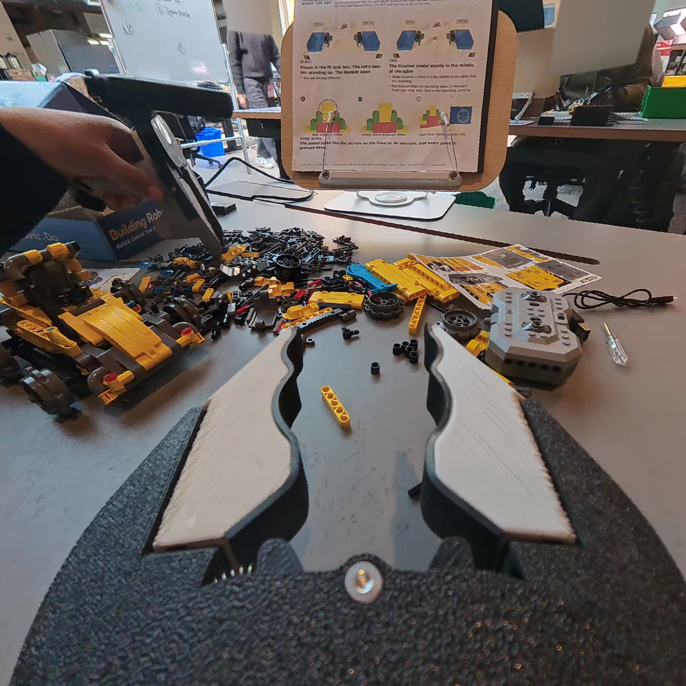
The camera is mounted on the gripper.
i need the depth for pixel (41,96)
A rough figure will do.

17 in

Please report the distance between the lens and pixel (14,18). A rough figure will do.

214 in

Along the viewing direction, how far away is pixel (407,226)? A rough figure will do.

22 in

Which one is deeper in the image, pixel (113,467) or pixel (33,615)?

Pixel (113,467)

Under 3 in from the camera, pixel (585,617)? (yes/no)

Yes

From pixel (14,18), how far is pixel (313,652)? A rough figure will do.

331 in

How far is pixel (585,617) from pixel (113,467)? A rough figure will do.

10 in

